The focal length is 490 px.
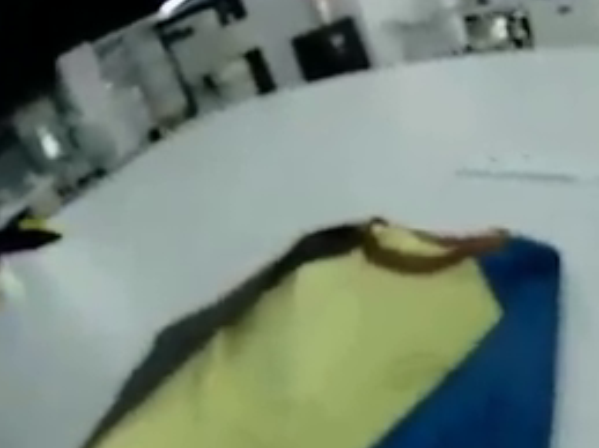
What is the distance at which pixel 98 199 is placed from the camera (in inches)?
54.94

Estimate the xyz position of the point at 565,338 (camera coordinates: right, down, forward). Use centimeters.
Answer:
(15.2, 6.3, 24.4)

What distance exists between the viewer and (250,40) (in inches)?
140.46

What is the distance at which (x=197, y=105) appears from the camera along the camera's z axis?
636.7cm

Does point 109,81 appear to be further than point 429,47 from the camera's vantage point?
Yes

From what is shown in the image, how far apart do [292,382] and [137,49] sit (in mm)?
6461

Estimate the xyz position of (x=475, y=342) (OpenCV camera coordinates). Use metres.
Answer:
(0.104, 0.070, 0.268)

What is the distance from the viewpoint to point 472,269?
33.0cm

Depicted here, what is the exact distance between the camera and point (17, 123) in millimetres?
5203

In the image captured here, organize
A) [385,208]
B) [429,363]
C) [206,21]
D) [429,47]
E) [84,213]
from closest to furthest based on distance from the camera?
[429,363], [385,208], [84,213], [429,47], [206,21]

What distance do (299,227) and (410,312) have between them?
0.770ft

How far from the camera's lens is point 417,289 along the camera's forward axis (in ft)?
1.110

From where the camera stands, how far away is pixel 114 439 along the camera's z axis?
11.54 inches

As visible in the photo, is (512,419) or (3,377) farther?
(3,377)

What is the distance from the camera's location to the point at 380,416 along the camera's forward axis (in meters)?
0.246

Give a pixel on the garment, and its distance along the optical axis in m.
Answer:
[343, 435], 0.246 m

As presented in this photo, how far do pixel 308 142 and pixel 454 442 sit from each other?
0.703 meters

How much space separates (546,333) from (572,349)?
1.8 cm
